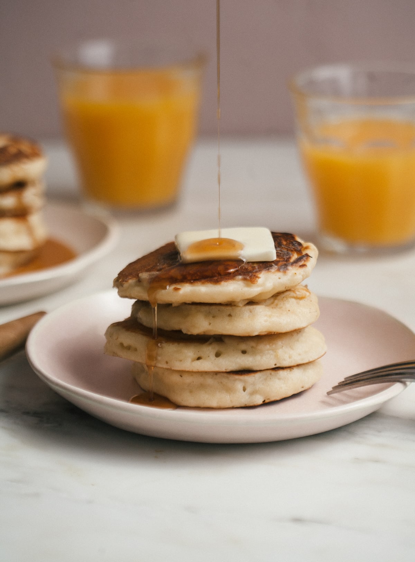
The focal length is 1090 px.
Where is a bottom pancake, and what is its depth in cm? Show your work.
Location: (228, 385)
Opposite edges: (141, 387), (321, 375)
Apparent span = √((321 - 141)² + (387 - 375)²) = 180 px
Physical span ≈ 7.7 cm
Depth = focal length · physical span / apparent span = 1090 · 7.7 / 180 = 46.6 cm
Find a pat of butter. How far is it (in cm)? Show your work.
Location: (228, 251)
Opposite edges: (176, 245), (273, 244)
Apparent span = √((273 - 176)² + (245 - 244)²) = 97 px
Physical span ≈ 4.2 cm
Depth = focal length · physical span / apparent span = 1090 · 4.2 / 97 = 47.2 cm
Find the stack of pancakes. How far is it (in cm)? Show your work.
Location: (221, 327)
Opposite edges: (107, 330), (315, 328)
Apparent span = √((315 - 107)² + (330 - 328)²) = 208 px
Physical span ≈ 8.9 cm
Depth = focal length · physical span / apparent span = 1090 · 8.9 / 208 = 46.6 cm
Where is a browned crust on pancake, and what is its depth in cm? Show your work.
Location: (215, 269)
Opposite edges: (116, 278), (309, 255)
Apparent span = √((309 - 116)² + (278 - 255)²) = 194 px
Physical span ≈ 8.4 cm
Depth = focal length · physical span / apparent span = 1090 · 8.4 / 194 = 47.2 cm
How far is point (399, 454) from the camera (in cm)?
45.7
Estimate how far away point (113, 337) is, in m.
0.481
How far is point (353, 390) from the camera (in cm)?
48.1
